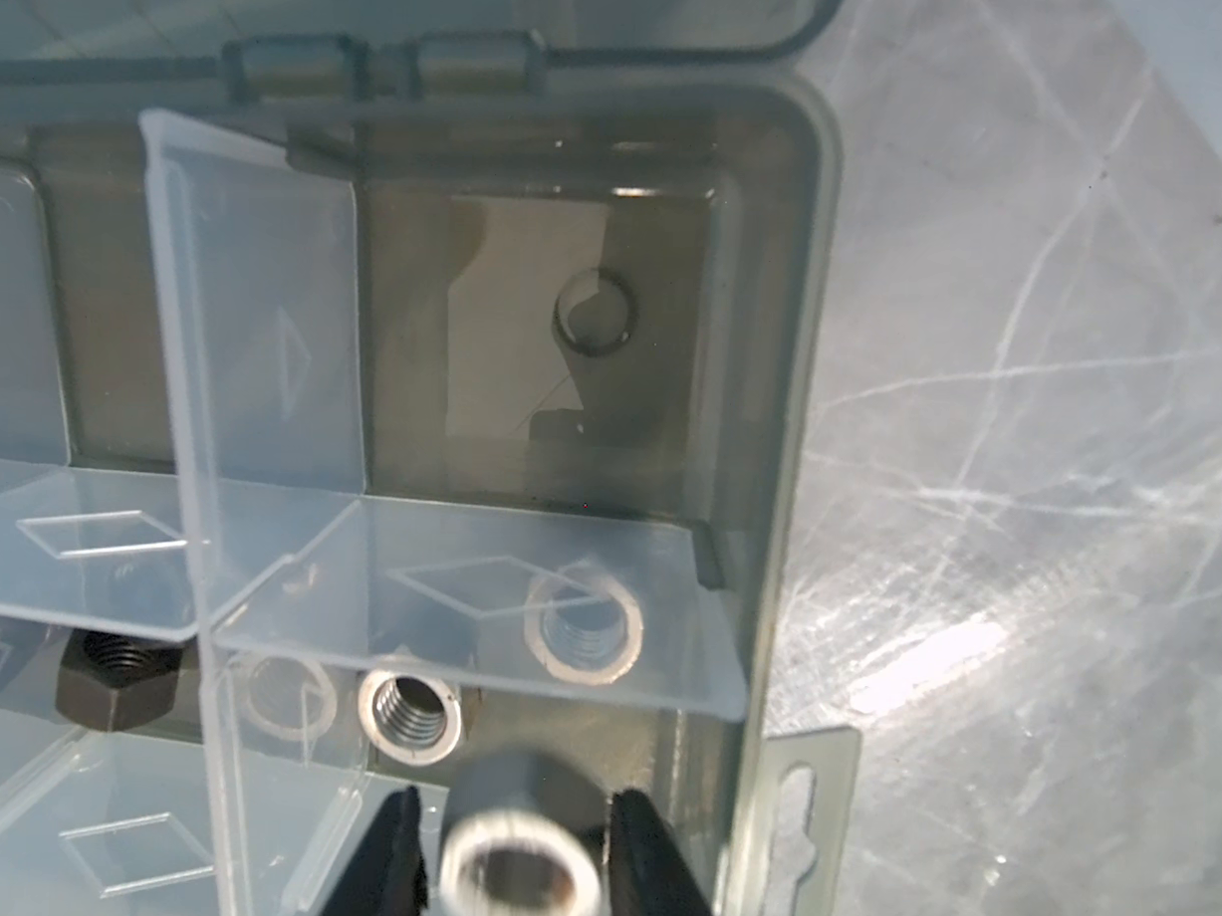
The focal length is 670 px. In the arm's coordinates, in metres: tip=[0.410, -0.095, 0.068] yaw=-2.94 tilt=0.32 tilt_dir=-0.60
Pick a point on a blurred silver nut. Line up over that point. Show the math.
Blurred silver nut: at (518, 882)
Where the gripper would land: (507, 828)
Gap right in the image: about 0.002 m
Gap up in the image: about -0.005 m
Image right, in the arm's axes = (cos(yaw), sin(yaw)) = (cos(-2.94), sin(-2.94)) = (-0.980, -0.200)
Image up, in the arm's axes = (-sin(yaw), cos(yaw)) = (0.200, -0.980)
Move = gap right * image right + gap up * image up = 0.002 * (-0.980, -0.200) + (-0.005) * (0.200, -0.980) = (-0.003, 0.004) m
Goal = tip + move = (0.410, -0.095) + (-0.003, 0.004) = (0.407, -0.091) m
Distance to move = sqrt((-0.003)^2 + 0.004^2) = 0.005 m
Lined up before moving (within 0.02 m)? 0.005 < 0.02, so yes
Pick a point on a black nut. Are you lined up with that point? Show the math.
Black nut: at (120, 678)
Where the gripper would land: (507, 828)
Gap right in the image: about -0.092 m
Gap up in the image: about -0.009 m (measured parallel to the ground, though from here the point appears above the landing spot)
Image right, in the arm's axes = (cos(yaw), sin(yaw)) = (cos(-2.94), sin(-2.94)) = (-0.980, -0.200)
Image up, in the arm's axes = (-sin(yaw), cos(yaw)) = (0.200, -0.980)
Move = gap right * image right + gap up * image up = -0.092 * (-0.980, -0.200) + (-0.009) * (0.200, -0.980) = (0.088, 0.027) m
Goal = tip + move = (0.410, -0.095) + (0.088, 0.027) = (0.498, -0.068) m
Distance to move = sqrt(0.088^2 + 0.027^2) = 0.092 m
Lined up (within 0.02 m)? 0.092 >= 0.02, so no
